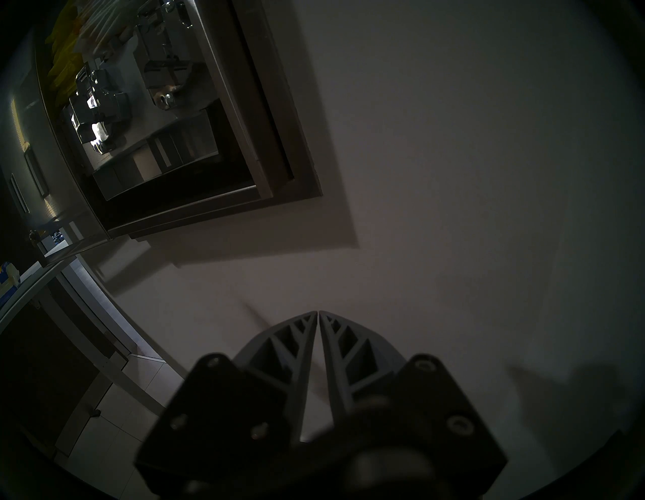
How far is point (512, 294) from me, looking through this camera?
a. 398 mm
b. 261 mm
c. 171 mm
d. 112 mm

b

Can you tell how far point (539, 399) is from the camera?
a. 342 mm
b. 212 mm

a

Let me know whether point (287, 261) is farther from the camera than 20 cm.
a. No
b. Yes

b

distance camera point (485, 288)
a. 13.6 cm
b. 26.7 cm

b

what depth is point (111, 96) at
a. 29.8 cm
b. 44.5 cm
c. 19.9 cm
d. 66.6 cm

c

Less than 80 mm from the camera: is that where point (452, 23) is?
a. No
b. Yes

a

